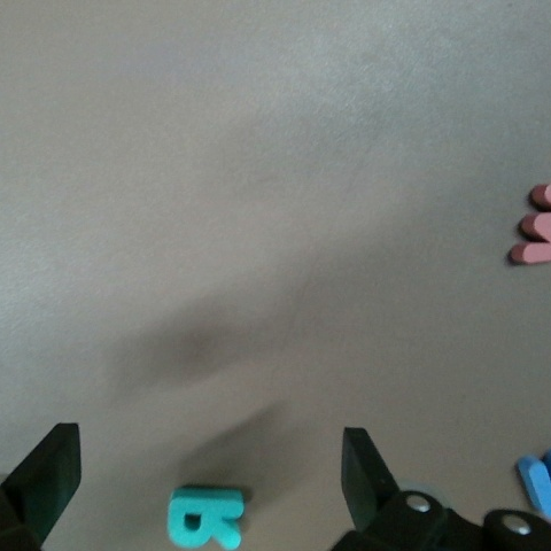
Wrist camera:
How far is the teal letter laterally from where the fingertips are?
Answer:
left 0.005m
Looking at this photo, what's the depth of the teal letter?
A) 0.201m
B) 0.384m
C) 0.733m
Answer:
A
